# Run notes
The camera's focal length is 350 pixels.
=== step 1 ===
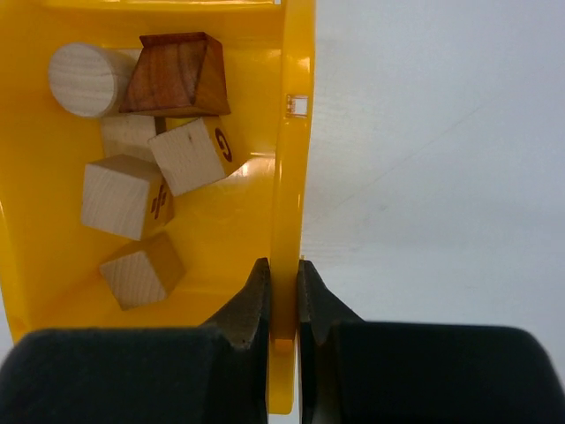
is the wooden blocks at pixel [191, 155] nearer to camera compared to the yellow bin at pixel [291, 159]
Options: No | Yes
No
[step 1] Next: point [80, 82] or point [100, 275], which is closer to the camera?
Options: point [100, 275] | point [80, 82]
point [80, 82]
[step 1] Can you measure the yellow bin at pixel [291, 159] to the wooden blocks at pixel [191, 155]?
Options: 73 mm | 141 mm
73 mm
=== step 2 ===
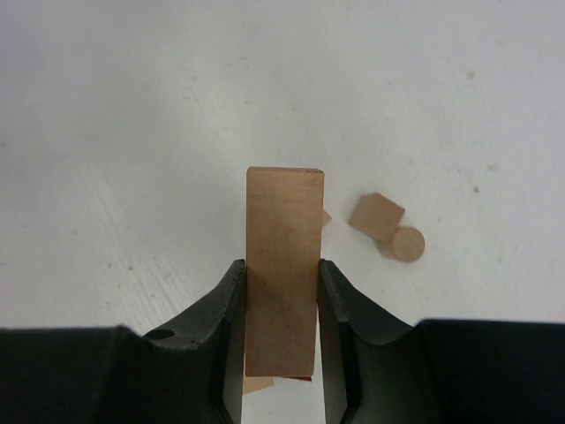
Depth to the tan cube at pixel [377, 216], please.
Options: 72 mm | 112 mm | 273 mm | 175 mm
273 mm
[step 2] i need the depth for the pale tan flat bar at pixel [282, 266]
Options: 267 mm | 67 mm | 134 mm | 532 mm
134 mm
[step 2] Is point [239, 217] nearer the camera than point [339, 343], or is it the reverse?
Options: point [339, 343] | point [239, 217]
point [339, 343]
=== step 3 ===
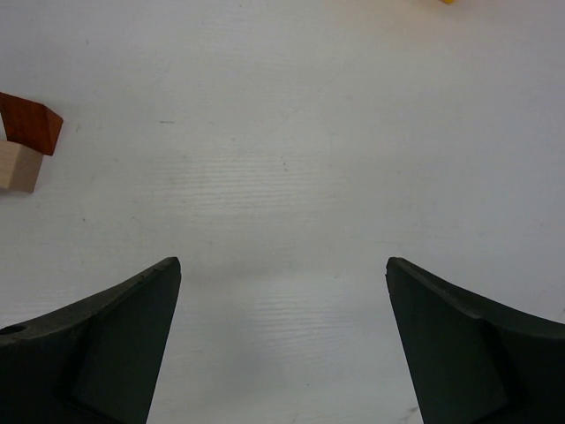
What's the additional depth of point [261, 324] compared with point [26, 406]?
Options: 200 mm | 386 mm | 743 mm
200 mm
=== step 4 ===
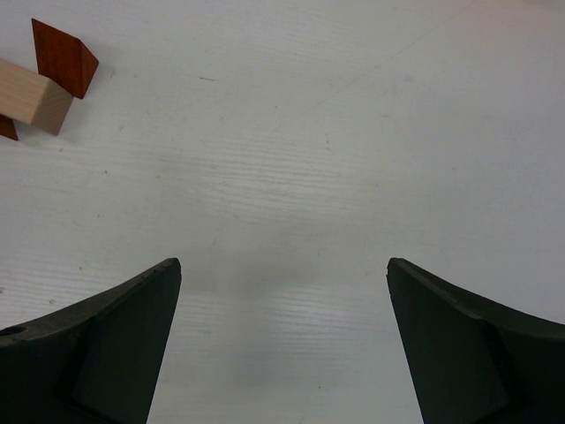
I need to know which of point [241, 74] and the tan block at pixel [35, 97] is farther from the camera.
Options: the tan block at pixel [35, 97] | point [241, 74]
point [241, 74]
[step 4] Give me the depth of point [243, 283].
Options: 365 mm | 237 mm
237 mm
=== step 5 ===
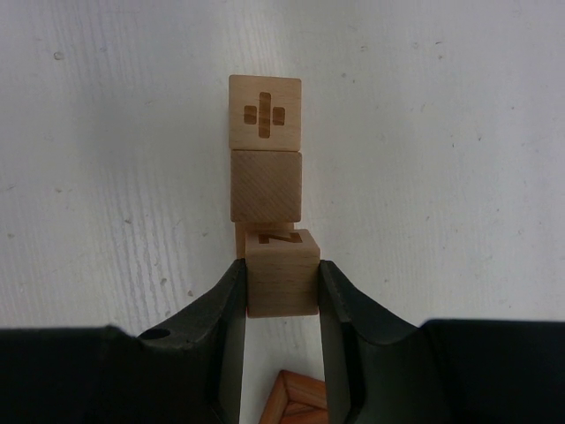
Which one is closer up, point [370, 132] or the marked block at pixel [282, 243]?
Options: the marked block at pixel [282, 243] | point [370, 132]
the marked block at pixel [282, 243]
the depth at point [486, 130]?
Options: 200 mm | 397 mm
200 mm
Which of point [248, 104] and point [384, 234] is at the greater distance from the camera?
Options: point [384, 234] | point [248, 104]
point [384, 234]
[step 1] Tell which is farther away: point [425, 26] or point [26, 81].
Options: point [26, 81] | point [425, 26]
point [425, 26]
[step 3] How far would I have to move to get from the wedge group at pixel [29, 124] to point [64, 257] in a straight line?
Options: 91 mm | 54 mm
91 mm
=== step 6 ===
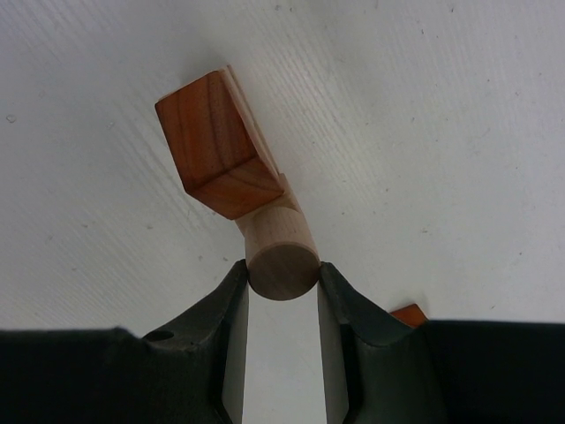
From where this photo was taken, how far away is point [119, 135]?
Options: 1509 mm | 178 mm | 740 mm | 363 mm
178 mm
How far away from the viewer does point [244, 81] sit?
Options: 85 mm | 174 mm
174 mm
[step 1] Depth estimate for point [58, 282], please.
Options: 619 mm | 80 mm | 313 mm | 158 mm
158 mm
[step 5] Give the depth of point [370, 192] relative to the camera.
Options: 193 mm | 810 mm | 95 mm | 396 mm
193 mm
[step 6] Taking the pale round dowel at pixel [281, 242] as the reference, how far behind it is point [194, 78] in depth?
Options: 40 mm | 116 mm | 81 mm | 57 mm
40 mm
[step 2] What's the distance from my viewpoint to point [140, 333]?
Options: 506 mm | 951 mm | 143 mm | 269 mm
269 mm
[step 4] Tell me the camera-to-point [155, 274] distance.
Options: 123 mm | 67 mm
123 mm
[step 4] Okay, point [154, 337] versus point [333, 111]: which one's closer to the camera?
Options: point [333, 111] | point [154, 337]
point [154, 337]
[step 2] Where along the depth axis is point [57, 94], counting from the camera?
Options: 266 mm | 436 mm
266 mm
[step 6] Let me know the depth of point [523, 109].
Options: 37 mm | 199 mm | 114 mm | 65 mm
199 mm
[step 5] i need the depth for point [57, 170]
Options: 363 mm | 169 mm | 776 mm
169 mm
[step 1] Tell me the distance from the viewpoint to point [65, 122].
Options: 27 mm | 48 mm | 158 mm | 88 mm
158 mm
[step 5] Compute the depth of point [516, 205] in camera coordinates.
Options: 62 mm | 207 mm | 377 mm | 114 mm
207 mm
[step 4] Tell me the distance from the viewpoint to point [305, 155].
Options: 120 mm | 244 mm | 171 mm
244 mm
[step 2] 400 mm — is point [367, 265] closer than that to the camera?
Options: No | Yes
Yes
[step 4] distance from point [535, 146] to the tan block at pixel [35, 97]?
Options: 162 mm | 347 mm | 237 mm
347 mm
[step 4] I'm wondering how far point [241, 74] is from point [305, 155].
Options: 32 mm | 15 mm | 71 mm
71 mm
